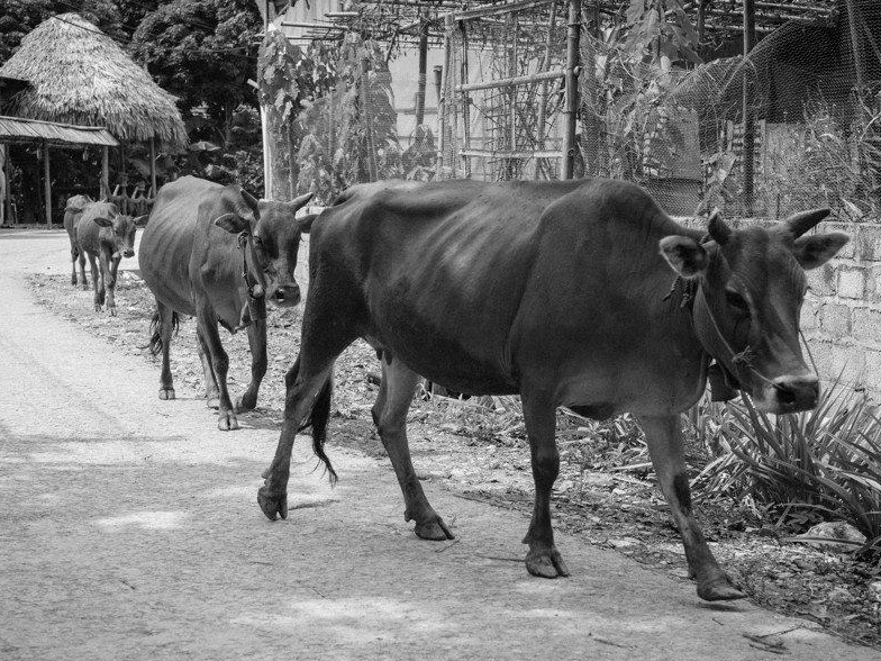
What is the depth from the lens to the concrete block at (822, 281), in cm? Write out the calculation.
Edge pixels: (826, 263), (826, 296)
Actual span across the line of sight: about 22.6 cm
Span in the image = 296 - 263 = 33 px
Focal length: about 1230 px
Distance from the camera = focal length * actual span / span in the image = 1230 * 22.6 / 33 = 842.4 cm
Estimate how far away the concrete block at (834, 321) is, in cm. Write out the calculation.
Edge pixels: (819, 320), (851, 320)
Actual span across the line of sight: about 21.6 cm
Span in the image = 851 - 819 = 32 px
Distance from the camera = focal length * actual span / span in the image = 1230 * 21.6 / 32 = 830.2 cm
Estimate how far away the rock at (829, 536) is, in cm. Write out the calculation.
Edge pixels: (805, 533), (865, 543)
Actual span across the line of sight: about 29.8 cm
Span in the image = sqrt((865 - 805)^2 + (543 - 533)^2) = 61 px
Distance from the camera = focal length * actual span / span in the image = 1230 * 29.8 / 61 = 600.9 cm
